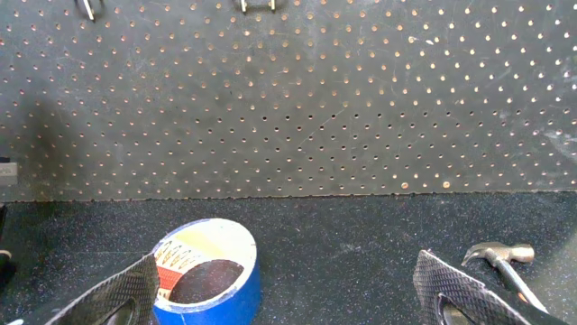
the blue tape roll at x=231, y=310 lateral offset = Left 40 mm
the hammer at x=496, y=252 lateral side = Right
tool-frame up/down offset to the blue tape roll at x=231, y=310 = Down 113 mm
